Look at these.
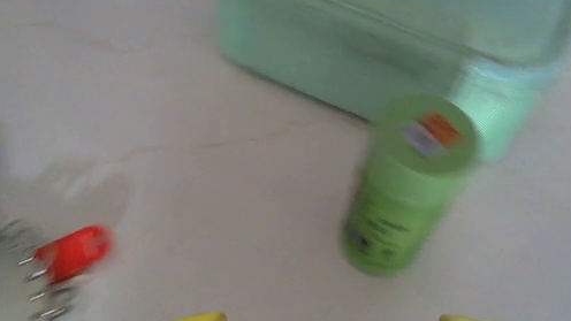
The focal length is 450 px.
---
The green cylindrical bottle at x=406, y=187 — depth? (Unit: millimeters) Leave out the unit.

197

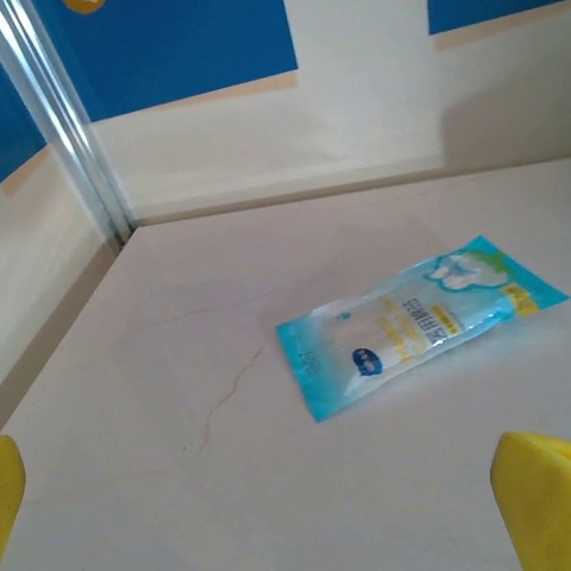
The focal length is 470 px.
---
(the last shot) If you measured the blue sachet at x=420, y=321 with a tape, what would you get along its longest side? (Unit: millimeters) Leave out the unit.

177

